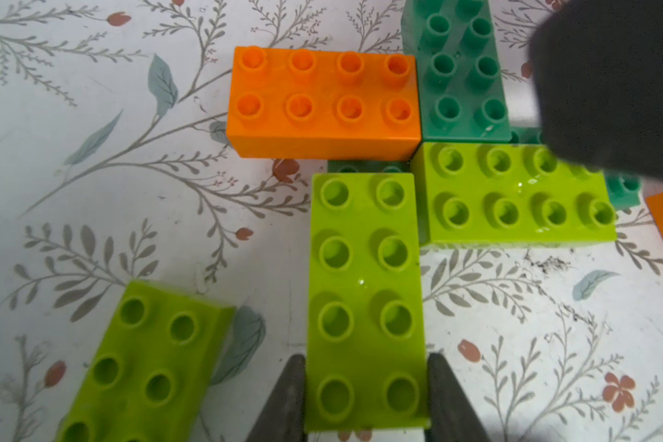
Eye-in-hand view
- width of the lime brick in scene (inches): 1.2
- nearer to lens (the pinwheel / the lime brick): lime brick
